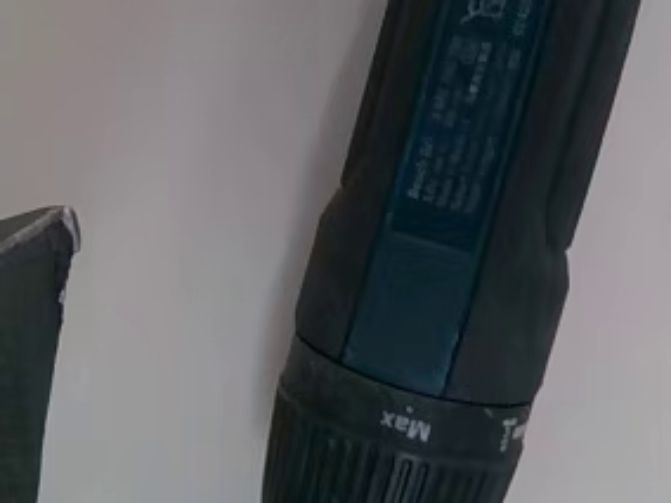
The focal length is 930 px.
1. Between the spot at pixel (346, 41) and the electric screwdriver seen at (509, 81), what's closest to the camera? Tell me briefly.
It looks like the electric screwdriver seen at (509, 81) is nearer.
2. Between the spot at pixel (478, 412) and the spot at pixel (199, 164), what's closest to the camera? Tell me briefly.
It looks like the spot at pixel (478, 412) is nearer.
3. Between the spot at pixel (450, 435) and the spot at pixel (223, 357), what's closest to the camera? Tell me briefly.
It looks like the spot at pixel (450, 435) is nearer.
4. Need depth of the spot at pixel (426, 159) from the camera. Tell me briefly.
Estimated at 0.128 meters.
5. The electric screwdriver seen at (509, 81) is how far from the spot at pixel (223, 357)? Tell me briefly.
Around 0.068 meters.
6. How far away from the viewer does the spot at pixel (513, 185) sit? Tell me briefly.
I'd say 0.127 meters.
